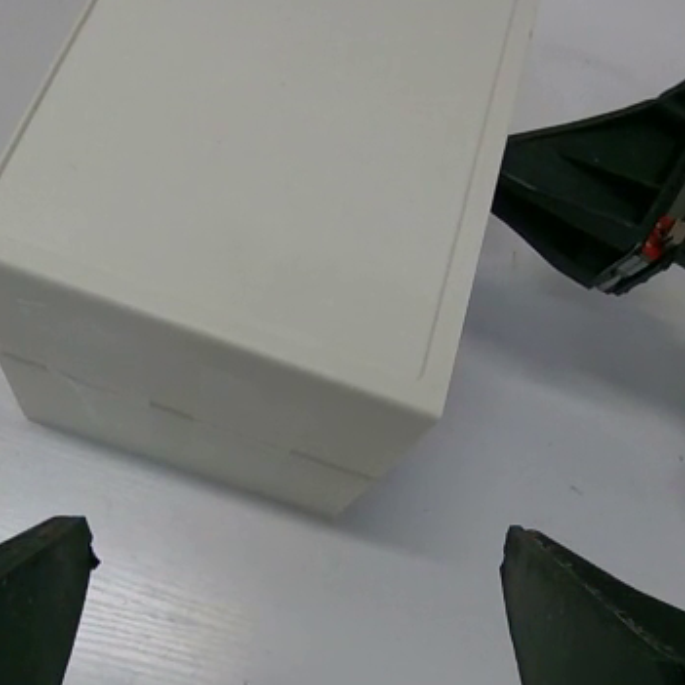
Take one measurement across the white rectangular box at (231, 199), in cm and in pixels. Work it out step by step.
Real size ≈ 16.5 cm
Opposite edges: (10, 148), (477, 256)
Size in pixels = sqrt((477 - 10)^2 + (256 - 148)^2) = 479 px
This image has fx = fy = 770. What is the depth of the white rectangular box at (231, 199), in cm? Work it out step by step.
Depth = focal length * real size / size in pixels = 770 * 16.5 / 479 = 26.5 cm
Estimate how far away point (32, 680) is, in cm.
12.2
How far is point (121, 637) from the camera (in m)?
0.368
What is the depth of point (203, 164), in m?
0.267
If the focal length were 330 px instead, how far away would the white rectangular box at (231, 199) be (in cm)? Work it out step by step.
Depth = focal length * real size / size in pixels = 330 * 16.5 / 479 = 11.4 cm
